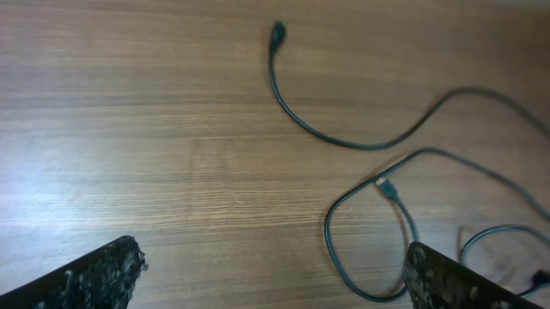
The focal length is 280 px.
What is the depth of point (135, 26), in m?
0.36
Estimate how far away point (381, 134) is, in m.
0.38
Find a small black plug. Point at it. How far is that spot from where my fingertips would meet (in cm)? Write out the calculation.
Where the fingertips would meet: at (272, 253), depth ~ 9.5 cm
Small black plug: at (279, 30), depth ~ 39.1 cm
Forward = object depth - fingertip depth = 39.1 - 9.5 = 29.6 cm
Right of the fingertips ~ 0.7 cm
Down from the fingertips ~ -20.9 cm
Total distance = sqrt(forward**2 + right**2 + down**2) = sqrt(29.6**2 + 0.7**2 + (-20.9)**2) = 36.2 cm
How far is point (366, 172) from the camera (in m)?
0.36
